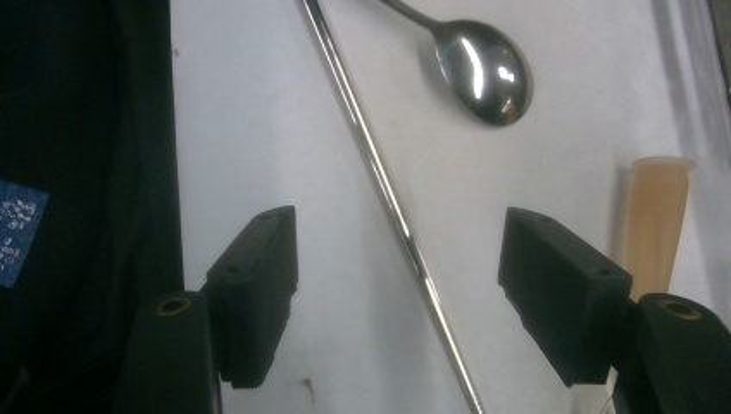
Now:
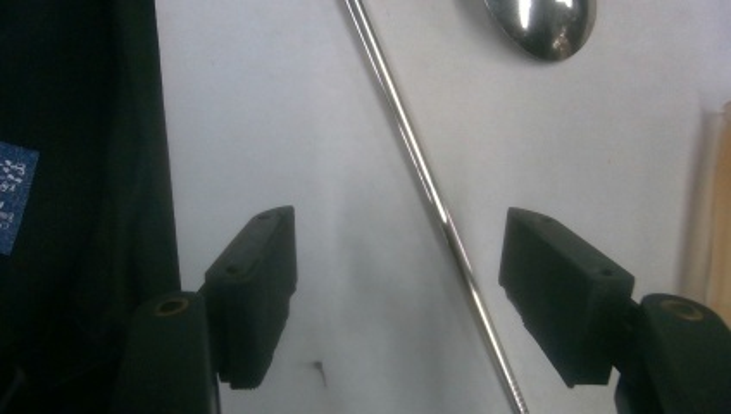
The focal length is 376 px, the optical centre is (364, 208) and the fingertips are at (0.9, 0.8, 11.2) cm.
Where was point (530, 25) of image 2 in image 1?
[482, 96]
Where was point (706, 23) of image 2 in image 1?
[615, 100]
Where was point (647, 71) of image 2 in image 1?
[574, 135]
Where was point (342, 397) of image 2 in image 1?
[328, 411]
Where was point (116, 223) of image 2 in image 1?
[113, 256]
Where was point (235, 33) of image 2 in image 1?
[240, 97]
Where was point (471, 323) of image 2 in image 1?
[437, 340]
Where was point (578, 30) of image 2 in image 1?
[521, 99]
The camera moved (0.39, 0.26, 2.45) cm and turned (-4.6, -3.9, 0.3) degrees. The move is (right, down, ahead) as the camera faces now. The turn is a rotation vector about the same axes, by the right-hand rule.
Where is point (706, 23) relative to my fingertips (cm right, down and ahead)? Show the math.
Match in image 1: (615, 100)
Lens distortion: small
Corrected for the turn = (615, 100) rotated by (4.6, 3.9, -0.3) degrees = (661, 58)
Parallax in x = 661 - 706 = -45 px
Pixels from centre = 661 - 364 = 297 px
Depth = (focal length × move right - pixels from centre × move ahead) / parallax = (376 × 0.39 - 297 × 2.45) / (-45) = (146.64 - 727.65) / (-45) = -581.01 / (-45) = 12.9 cm
Right of the camera = (x - centre x) × depth / focal length = (706 - 364) × 12.9 / 376 = 11.7 cm
Down from the camera = (y - centre y) × depth / focal length = (23 - 208) × 12.9 / 376 = -6.3 cm
From the fingertips = (right, down, depth) - fingertips = (11.7, -6.3, 12.9) - (0.9, 0.8, 11.2) = (10.8, -7.1, 1.7) cm
Would closing now pinch that exact spot? no
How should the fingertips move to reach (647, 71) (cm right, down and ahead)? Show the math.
Match in image 1: (574, 135)
Lens distortion: small
Corrected for the turn = (574, 135) rotated by (4.6, 3.9, -0.3) degrees = (613, 98)
Parallax in x = 613 - 647 = -34 px
Pixels from centre = 613 - 364 = 249 px
Depth = (focal length × move right - pixels from centre × move ahead) / parallax = (376 × 0.39 - 249 × 2.45) / (-34) = (146.64 - 610.05) / (-34) = -463.41 / (-34) = 13.6 cm
Right of the camera ≈ 10.4 cm
Down from the camera ≈ -5.0 cm
From the fingertips = (right, down, depth) - fingertips = (10.4, -5.0, 13.6) - (0.9, 0.8, 11.2) = (9.5, -5.8, 2.4) cm
Would closing now pinch that exact spot? no
